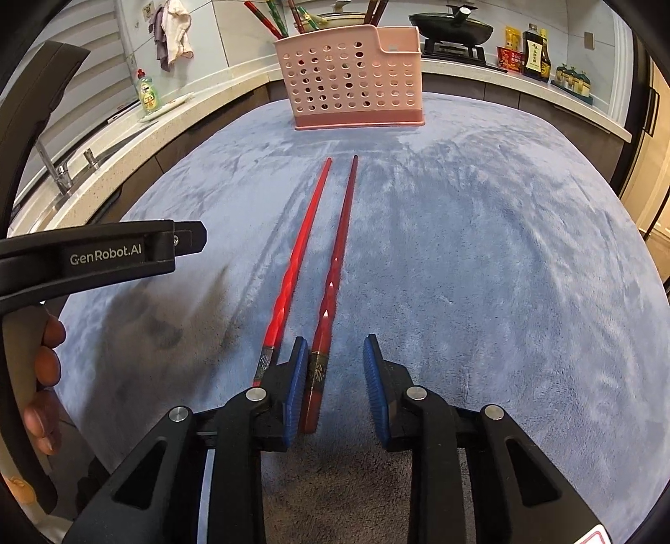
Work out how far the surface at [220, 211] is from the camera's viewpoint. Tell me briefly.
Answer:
It's about 221 millimetres away.
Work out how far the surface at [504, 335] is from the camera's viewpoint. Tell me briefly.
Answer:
It's about 113 millimetres away.
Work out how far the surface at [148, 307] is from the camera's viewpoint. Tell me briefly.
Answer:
It's about 163 millimetres away.
